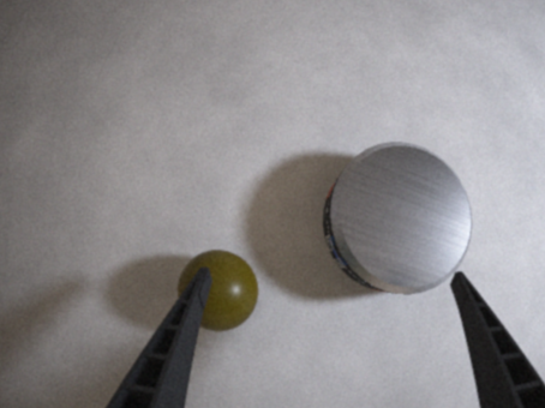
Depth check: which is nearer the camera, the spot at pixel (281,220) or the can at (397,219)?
The can at (397,219).
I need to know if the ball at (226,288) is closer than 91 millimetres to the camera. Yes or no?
No.
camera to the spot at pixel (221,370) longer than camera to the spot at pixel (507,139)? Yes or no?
No.
